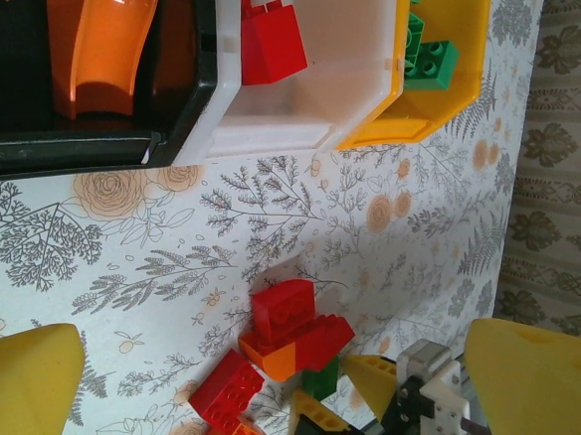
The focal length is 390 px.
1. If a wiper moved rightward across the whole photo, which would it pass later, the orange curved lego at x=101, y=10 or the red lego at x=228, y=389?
the red lego
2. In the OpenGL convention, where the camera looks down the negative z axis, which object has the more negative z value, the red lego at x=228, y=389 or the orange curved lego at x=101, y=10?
the red lego
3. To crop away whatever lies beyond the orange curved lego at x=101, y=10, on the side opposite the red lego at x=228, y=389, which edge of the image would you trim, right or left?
left
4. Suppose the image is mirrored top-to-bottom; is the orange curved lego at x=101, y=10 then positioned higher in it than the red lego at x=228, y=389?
no
